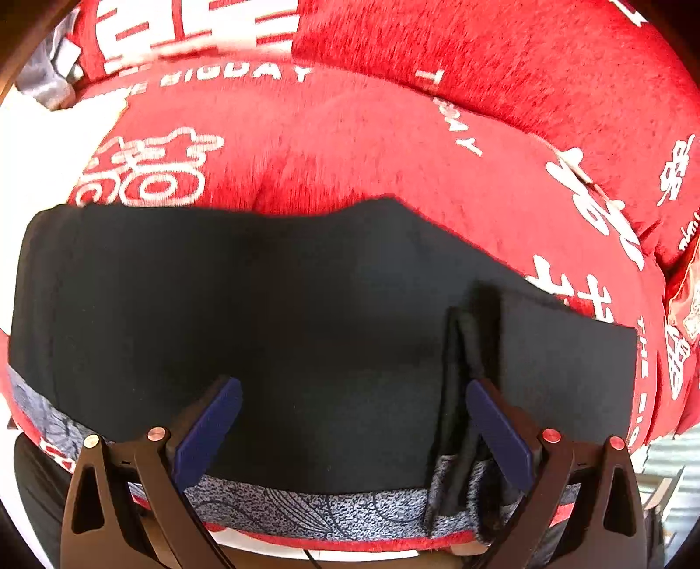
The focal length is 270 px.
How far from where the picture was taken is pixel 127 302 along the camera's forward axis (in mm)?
116

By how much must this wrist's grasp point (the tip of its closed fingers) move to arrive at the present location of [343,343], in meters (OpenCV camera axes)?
(-0.004, -0.011, 0.010)

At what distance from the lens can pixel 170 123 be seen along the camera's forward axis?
18.3 cm

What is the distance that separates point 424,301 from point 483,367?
0.053 metres

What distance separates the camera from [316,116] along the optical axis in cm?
24.5

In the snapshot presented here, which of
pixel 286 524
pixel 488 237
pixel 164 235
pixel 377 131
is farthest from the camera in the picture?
pixel 377 131

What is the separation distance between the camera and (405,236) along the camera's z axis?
155 mm

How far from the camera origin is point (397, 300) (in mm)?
149

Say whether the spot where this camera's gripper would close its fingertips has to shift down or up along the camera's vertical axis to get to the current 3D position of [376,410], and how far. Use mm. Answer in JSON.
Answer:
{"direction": "down", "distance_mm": 25}

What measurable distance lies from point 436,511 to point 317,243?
7.05 inches

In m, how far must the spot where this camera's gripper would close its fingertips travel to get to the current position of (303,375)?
0.025

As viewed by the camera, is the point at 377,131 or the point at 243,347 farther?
the point at 377,131

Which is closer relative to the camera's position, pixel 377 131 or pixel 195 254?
pixel 195 254

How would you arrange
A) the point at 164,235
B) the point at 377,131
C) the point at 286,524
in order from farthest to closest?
1. the point at 377,131
2. the point at 164,235
3. the point at 286,524

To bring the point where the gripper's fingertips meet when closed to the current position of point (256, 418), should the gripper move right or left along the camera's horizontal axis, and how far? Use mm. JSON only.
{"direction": "left", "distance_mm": 50}

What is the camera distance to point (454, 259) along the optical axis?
0.157 metres

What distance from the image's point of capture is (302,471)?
0.399ft

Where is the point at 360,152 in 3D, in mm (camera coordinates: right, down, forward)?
(8, -132, 218)

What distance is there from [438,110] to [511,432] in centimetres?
35.9

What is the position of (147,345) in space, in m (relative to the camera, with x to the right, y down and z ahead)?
(-0.113, 0.026, 0.117)

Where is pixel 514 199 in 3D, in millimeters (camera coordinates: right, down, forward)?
(171, -105, 235)

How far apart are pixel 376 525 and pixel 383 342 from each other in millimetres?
111

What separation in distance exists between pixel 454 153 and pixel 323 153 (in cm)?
13.7

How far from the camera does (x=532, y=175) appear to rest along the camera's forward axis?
26.8 cm

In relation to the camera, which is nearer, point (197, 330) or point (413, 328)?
point (197, 330)

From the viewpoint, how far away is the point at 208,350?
126 mm

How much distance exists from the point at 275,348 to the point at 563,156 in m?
0.490
